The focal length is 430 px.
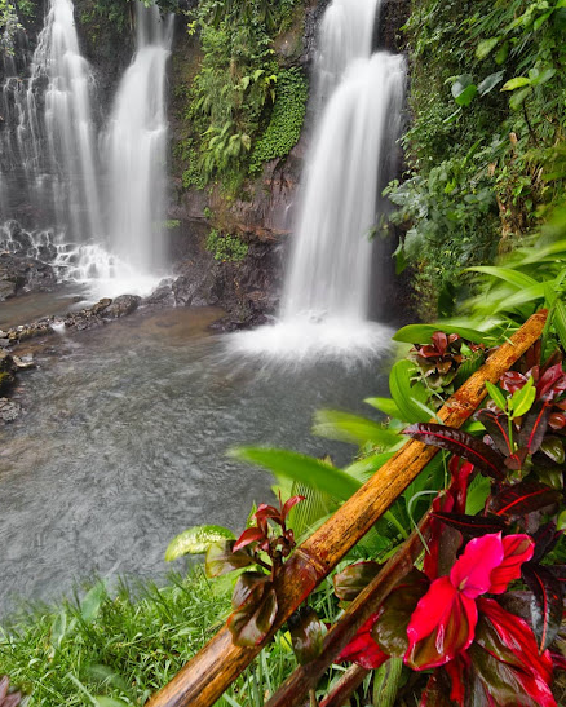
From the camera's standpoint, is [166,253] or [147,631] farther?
[166,253]

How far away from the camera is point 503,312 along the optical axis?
1885mm

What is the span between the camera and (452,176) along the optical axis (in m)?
3.46

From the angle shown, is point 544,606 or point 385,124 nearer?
point 544,606

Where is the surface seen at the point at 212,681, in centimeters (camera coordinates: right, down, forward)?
(-10, 45, 57)

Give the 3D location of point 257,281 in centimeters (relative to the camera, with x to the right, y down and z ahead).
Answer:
(-63, -180, 1071)

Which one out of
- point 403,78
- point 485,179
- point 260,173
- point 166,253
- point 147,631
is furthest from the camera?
point 166,253

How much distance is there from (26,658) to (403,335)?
2.19 meters

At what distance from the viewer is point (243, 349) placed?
321 inches

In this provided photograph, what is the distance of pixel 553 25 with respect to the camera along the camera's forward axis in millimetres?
2565

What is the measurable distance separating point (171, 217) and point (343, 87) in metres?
6.26

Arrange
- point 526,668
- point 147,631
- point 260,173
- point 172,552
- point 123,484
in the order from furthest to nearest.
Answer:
point 260,173, point 123,484, point 172,552, point 147,631, point 526,668

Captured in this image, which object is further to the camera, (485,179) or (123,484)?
(123,484)

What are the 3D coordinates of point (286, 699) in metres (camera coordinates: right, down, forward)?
(0.00, 0.54, 0.65)

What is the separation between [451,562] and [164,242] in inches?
547

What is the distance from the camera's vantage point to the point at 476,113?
13.6 feet

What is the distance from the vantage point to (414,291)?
8341 millimetres

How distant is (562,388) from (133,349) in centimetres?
789

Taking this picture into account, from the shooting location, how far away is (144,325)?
9.28 meters

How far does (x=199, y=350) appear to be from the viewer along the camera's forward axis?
318 inches

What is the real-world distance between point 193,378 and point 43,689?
553 cm

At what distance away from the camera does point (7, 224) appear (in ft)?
46.6

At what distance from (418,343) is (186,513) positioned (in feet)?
11.5
